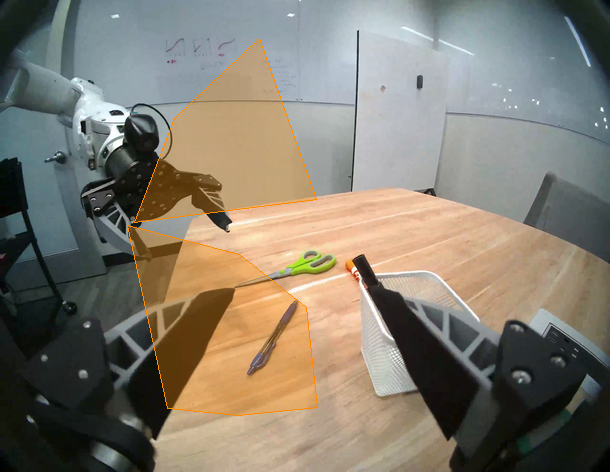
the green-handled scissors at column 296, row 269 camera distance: 45 cm
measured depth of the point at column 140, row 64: 134 cm
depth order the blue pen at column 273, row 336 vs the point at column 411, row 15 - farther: the point at column 411, row 15
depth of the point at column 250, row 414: 22 cm
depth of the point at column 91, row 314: 126 cm
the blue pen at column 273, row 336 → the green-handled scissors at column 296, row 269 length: 16 cm
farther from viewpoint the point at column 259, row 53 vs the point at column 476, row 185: the point at column 476, row 185
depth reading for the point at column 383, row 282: 26 cm
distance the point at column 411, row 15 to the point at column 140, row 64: 264 cm
